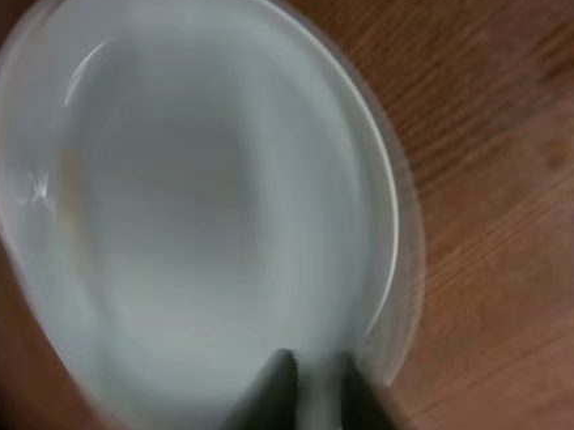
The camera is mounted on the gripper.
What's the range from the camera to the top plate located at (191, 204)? 197 mm
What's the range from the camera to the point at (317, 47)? 156 mm
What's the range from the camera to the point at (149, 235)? 210 mm
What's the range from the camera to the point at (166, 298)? 219 mm
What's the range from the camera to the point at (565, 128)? 146 mm
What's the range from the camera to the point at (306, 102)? 165 mm
